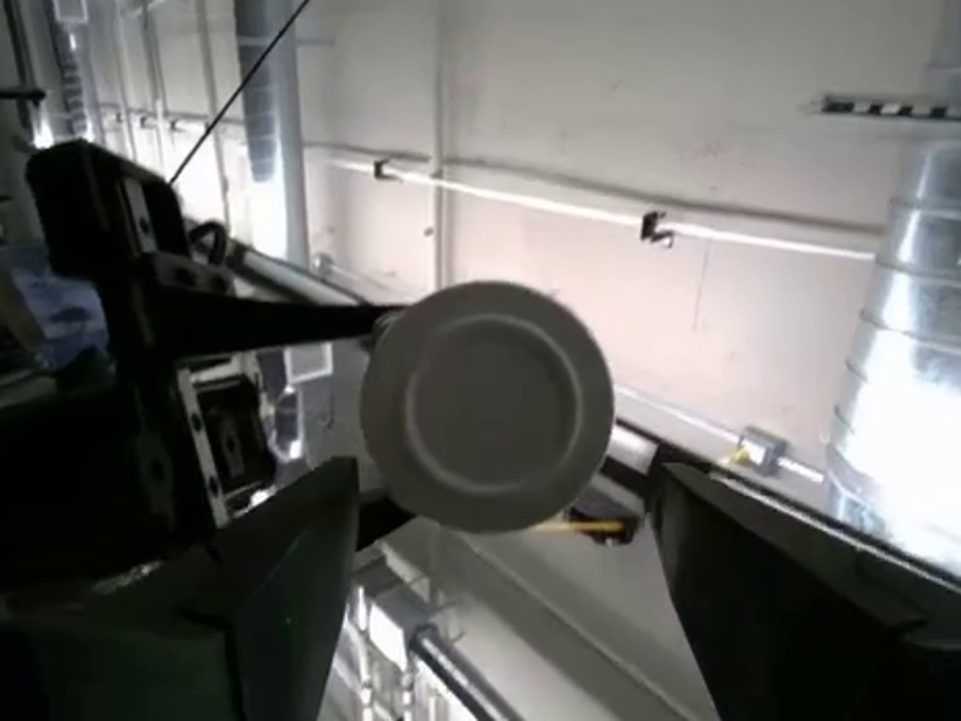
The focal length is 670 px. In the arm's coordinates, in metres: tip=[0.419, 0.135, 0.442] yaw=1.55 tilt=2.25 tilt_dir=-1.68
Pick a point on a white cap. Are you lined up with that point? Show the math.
White cap: pixel (484, 405)
Where the gripper would land, going straight down: (511, 488)
Gap right in the picture ≈ -0.011 m
Gap up in the picture ≈ -0.009 m, after correcting for the viewing angle (in raw pixels, the point is above the landing spot)
Picture right, in the arm's axes = (cos(yaw), sin(yaw)) = (cos(1.55), sin(1.55)) = (0.021, 1.000)
Picture up, in the arm's axes = (-sin(yaw), cos(yaw)) = (-1.000, 0.021)
Move = gap right × picture right + gap up × picture up = -0.011 × (0.021, 1.000) + (-0.009) × (-1.000, 0.021) = (0.009, -0.011) m
Goal = tip + move = (0.419, 0.135) + (0.009, -0.011) = (0.428, 0.124) m
Length of the move = √(0.009² + (-0.011)²) = 0.014 m
Lined up (within 0.02 m)? 0.014 < 0.02, so yes
